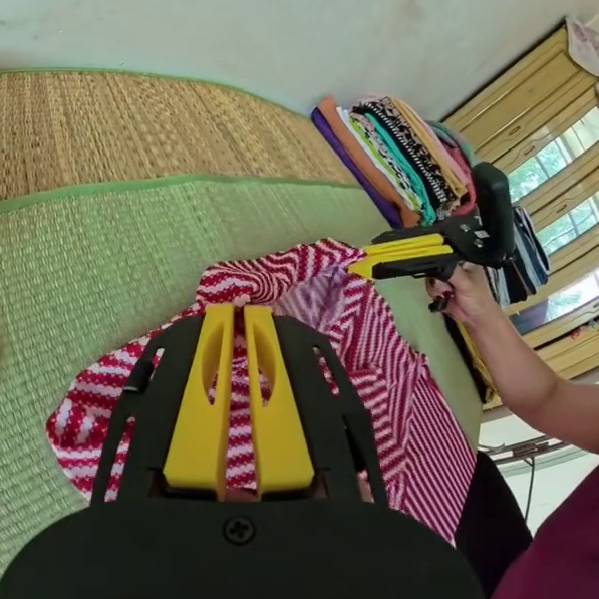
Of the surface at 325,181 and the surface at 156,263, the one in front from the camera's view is the surface at 156,263.
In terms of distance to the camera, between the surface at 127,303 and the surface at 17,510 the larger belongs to the surface at 127,303.
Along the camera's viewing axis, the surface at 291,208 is 58 cm out.
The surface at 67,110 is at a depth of 29 cm.
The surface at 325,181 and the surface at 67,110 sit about 66 cm from each other.
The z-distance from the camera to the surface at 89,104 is 33 cm.
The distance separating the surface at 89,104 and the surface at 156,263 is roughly 35 cm.
